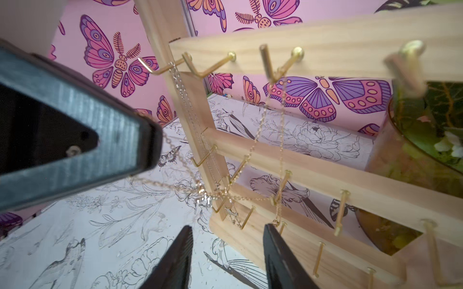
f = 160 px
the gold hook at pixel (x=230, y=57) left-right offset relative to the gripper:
right 0.1 centimetres
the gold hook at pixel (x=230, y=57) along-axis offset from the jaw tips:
5.0 centimetres
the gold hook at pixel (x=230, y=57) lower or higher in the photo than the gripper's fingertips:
higher
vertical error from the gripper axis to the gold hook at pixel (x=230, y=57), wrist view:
up 8.6 centimetres
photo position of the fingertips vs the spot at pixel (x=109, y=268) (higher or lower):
higher
